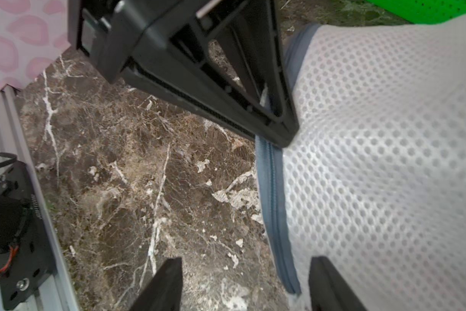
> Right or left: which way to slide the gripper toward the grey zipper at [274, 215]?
right
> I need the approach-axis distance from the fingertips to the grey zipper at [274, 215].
I'd say 3 centimetres.
